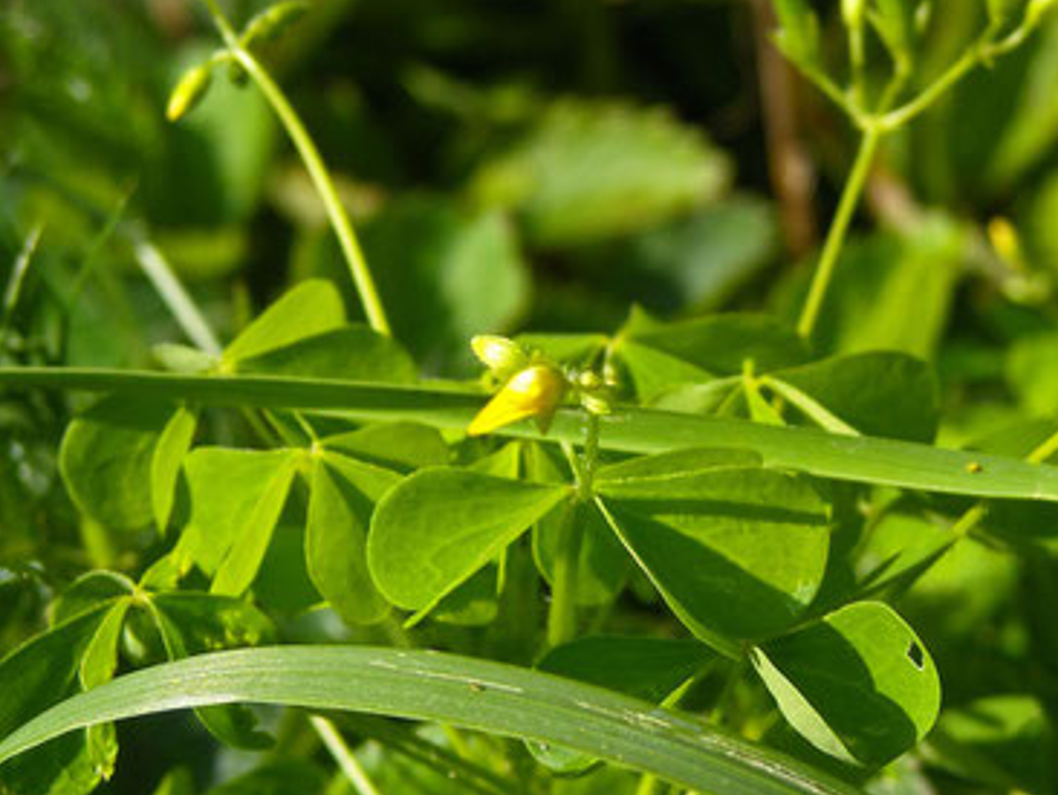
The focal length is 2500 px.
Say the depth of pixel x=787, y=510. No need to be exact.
In camera coordinates, pixel x=787, y=510 has a depth of 6 inches.

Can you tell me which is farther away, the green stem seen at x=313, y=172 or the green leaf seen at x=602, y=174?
Of the green stem seen at x=313, y=172 and the green leaf seen at x=602, y=174, the one sitting further away is the green leaf.

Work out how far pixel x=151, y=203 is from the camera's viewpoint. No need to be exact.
The estimated depth of pixel x=151, y=203 from the camera is 11 inches.

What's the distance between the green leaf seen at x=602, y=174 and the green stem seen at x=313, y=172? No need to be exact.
The distance of the green leaf seen at x=602, y=174 from the green stem seen at x=313, y=172 is about 5 inches.

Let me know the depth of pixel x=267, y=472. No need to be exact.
The distance between the lens and pixel x=267, y=472 is 6 inches.

